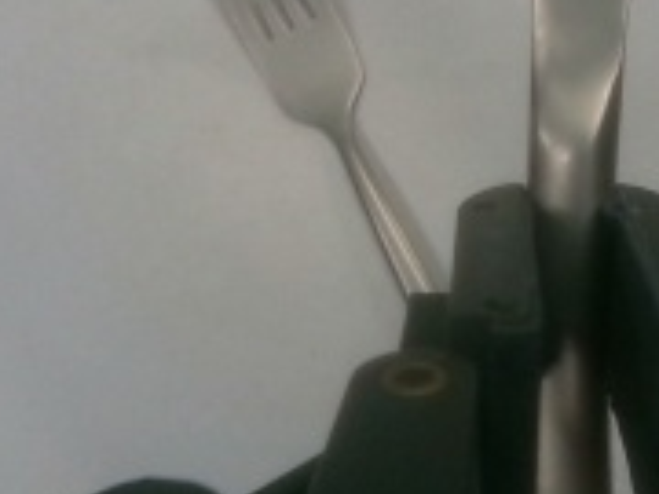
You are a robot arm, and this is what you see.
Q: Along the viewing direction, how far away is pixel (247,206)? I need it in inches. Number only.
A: 7.9
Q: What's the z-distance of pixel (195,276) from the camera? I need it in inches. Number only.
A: 7.9
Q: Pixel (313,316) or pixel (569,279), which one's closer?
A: pixel (569,279)
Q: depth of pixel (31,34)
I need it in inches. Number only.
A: 8.8
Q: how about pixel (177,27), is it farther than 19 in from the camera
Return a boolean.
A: False
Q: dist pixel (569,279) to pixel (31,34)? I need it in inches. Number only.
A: 7.2
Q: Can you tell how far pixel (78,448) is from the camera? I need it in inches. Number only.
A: 7.9
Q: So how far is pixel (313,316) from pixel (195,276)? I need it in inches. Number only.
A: 1.2
